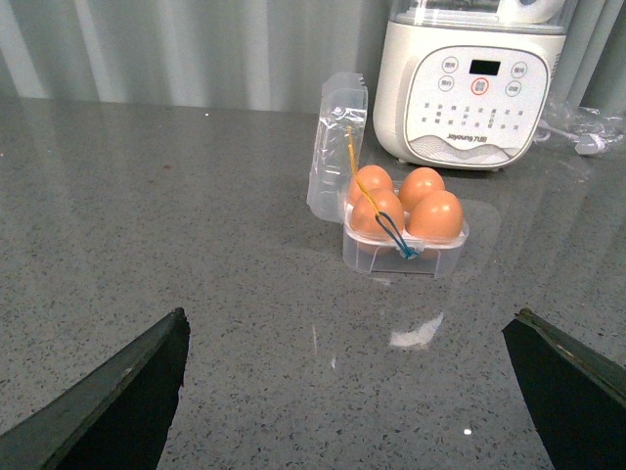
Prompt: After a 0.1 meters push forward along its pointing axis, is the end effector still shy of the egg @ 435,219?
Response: yes

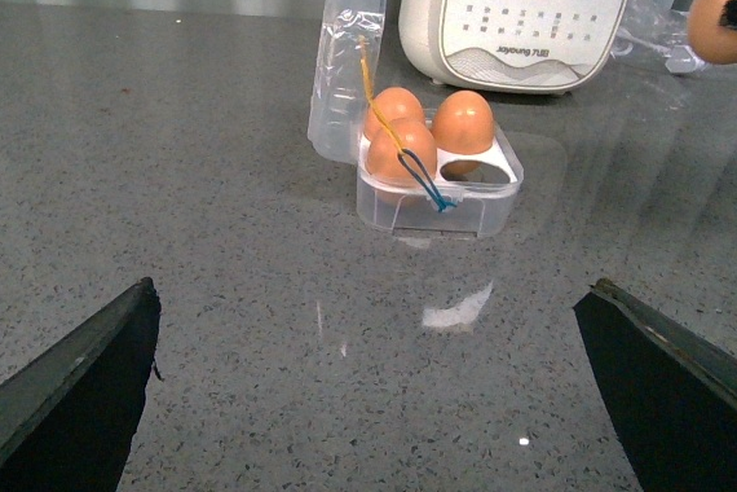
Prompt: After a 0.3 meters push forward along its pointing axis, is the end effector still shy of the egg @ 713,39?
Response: no

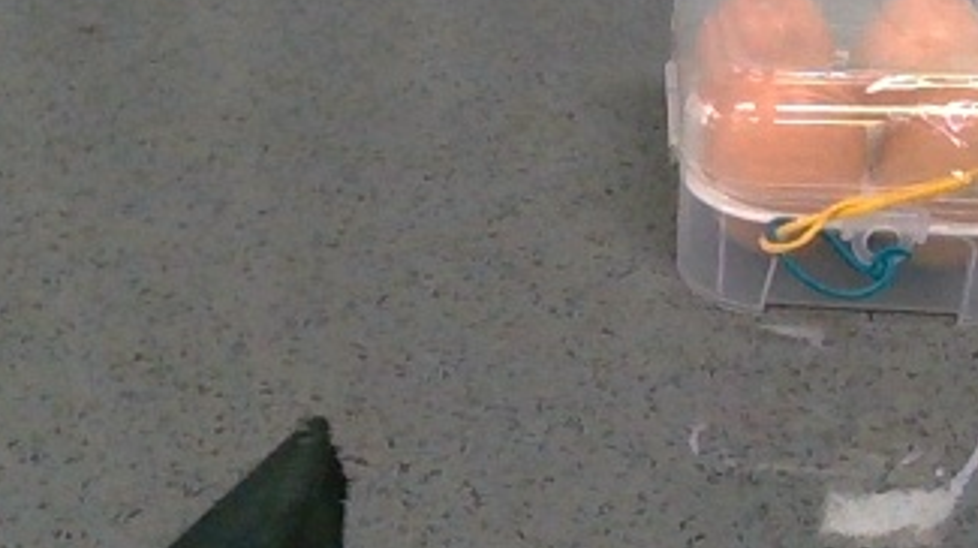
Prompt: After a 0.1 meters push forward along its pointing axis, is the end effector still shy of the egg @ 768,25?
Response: yes

